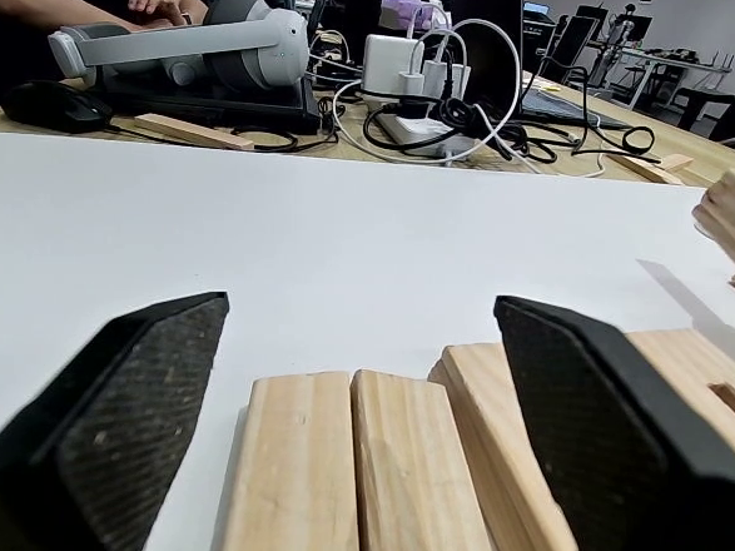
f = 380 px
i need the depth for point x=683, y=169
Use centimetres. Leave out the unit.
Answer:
58.6
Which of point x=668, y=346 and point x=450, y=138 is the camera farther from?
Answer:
point x=450, y=138
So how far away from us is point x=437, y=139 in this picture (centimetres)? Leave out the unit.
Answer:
43.8
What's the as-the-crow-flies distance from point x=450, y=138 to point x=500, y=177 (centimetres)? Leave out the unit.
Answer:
8.2
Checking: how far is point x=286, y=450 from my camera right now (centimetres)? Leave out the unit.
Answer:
11.3
